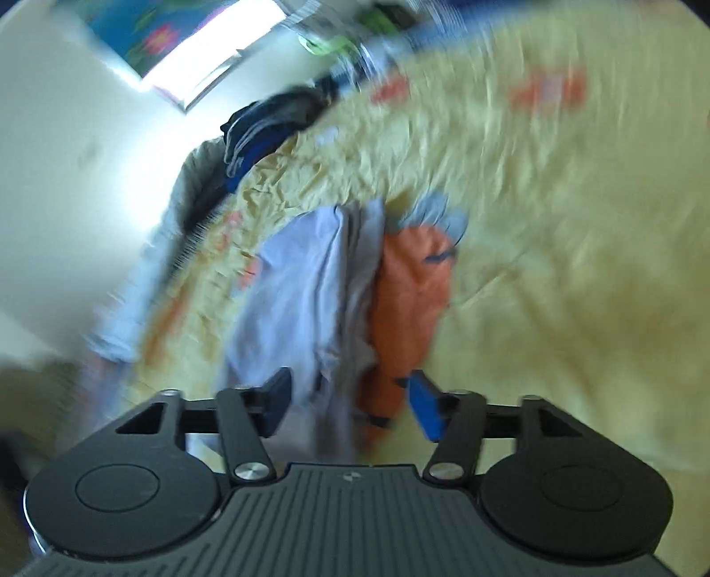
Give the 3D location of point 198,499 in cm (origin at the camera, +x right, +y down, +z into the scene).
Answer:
(-2.6, 3.3, 4.4)

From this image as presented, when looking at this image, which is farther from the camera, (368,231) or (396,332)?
(368,231)

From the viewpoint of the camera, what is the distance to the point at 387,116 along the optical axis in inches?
17.32

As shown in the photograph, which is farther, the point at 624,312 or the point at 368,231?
the point at 368,231

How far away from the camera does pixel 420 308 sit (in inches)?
9.04

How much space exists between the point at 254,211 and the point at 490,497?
1.858 ft

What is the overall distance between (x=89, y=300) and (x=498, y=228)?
2.227m

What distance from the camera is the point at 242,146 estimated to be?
27.73 inches

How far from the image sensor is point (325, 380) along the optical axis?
0.214 m

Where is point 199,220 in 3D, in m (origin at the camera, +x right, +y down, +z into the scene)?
(-0.472, -0.241, 0.925)

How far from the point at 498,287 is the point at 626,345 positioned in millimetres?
91

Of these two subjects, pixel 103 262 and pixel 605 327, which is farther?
pixel 103 262

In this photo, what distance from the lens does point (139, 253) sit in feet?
5.642

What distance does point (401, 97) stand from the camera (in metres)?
0.456

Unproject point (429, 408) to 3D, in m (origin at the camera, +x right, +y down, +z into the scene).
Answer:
(0.025, 0.035, 0.101)

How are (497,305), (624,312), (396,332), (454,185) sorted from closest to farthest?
(624,312) < (497,305) < (396,332) < (454,185)

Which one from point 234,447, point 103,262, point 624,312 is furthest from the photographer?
point 103,262

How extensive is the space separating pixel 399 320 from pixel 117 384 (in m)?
0.989

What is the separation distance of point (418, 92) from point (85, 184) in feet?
6.488

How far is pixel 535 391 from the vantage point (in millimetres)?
149

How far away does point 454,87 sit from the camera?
376 millimetres

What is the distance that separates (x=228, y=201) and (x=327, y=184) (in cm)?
52.4

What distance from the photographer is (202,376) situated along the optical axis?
1.212 feet
